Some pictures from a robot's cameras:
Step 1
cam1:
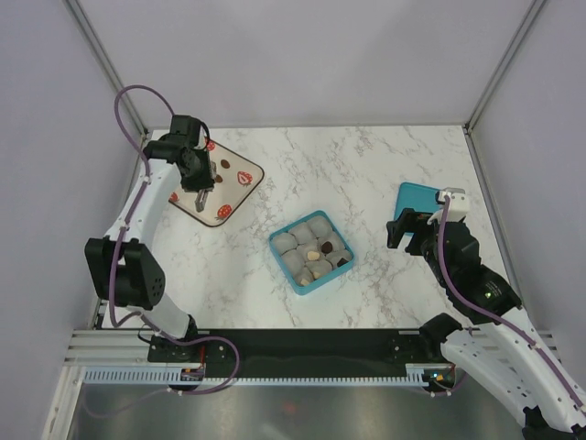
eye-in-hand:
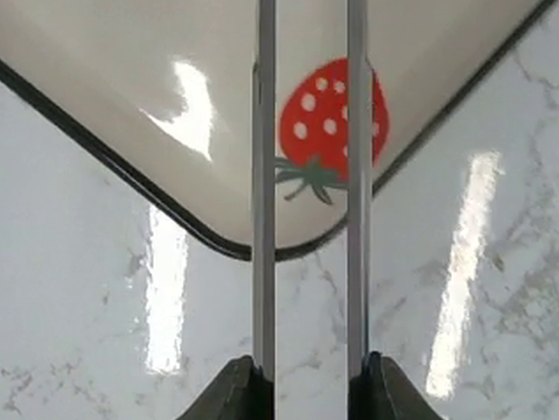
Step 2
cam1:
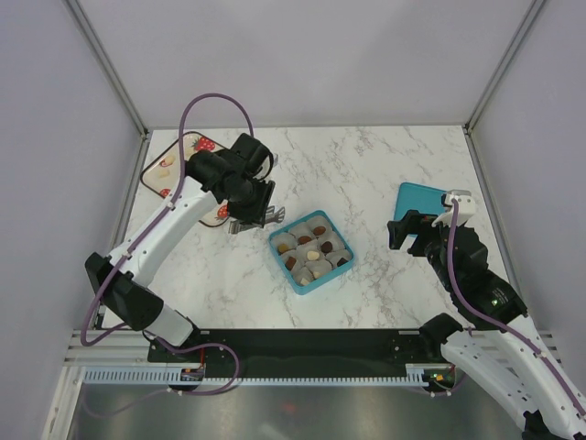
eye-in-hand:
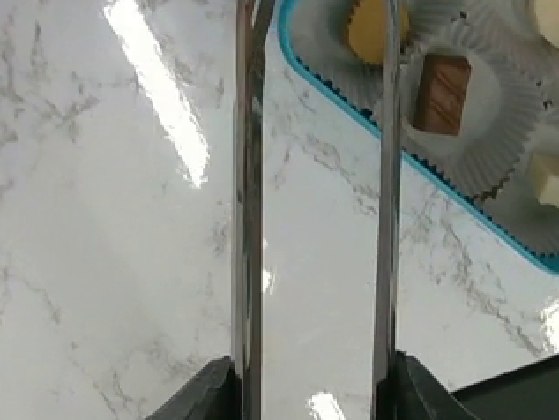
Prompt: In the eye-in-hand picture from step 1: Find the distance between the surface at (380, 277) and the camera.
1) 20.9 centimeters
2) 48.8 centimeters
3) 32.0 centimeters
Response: 3

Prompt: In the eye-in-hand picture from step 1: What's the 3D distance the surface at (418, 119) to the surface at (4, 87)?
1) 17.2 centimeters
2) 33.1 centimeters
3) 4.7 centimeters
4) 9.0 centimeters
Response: 1

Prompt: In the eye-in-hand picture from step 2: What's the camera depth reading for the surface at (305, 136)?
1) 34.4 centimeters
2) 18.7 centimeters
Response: 1

